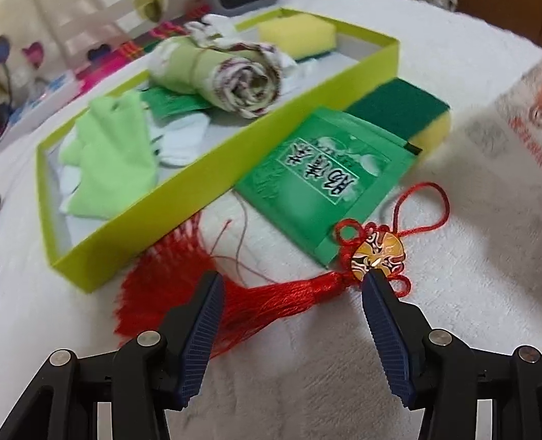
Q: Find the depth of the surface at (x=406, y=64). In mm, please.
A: 235 mm
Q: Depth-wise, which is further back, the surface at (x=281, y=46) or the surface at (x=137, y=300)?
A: the surface at (x=281, y=46)
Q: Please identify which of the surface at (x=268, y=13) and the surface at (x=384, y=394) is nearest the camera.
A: the surface at (x=384, y=394)
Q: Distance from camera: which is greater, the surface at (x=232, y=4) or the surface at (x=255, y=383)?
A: the surface at (x=232, y=4)
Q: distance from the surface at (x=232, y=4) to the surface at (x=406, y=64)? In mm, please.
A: 289 mm
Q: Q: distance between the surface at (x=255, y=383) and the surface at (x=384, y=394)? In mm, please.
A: 54 mm
